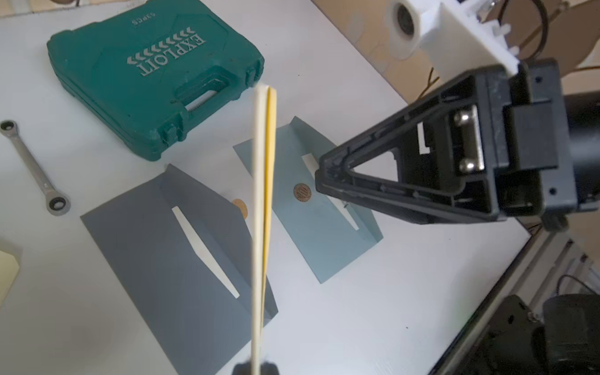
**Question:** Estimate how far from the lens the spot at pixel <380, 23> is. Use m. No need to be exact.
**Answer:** 0.71 m

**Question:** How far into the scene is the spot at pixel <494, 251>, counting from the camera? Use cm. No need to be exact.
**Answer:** 52 cm

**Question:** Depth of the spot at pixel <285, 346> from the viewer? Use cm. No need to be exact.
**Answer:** 32 cm

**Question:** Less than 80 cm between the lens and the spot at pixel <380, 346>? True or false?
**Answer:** True

